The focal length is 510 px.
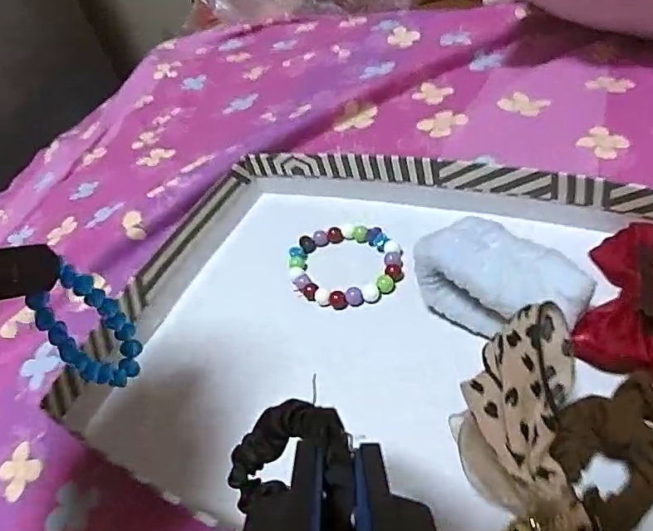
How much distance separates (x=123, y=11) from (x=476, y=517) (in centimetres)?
179.8

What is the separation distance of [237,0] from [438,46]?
437 mm

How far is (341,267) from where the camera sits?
30.3 cm

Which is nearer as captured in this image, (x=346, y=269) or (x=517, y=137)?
(x=346, y=269)

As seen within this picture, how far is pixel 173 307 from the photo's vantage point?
0.324 m

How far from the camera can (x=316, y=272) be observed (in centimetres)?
30.7

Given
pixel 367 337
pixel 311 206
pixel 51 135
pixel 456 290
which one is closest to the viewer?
pixel 456 290

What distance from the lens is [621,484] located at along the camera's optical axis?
6.55 inches

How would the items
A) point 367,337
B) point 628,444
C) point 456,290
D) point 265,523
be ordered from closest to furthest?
point 265,523 → point 628,444 → point 456,290 → point 367,337

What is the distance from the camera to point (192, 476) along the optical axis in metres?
0.229

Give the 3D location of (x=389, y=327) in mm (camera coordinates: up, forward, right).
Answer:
(-32, 261, 32)

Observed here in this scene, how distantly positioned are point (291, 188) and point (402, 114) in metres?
0.132

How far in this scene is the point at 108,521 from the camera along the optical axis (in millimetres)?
223

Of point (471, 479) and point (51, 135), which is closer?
point (471, 479)

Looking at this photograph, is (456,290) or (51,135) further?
(51,135)

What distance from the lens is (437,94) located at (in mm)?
441

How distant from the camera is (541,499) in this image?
6.29 inches

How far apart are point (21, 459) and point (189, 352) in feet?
0.454

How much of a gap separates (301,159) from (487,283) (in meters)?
0.175

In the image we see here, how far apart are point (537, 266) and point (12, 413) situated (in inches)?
13.68

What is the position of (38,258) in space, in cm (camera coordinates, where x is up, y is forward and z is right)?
(0.5, 17.1, -10.9)

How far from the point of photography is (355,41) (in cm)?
60.3

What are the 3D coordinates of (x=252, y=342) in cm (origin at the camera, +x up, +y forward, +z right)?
(-4.3, 28.2, -4.1)
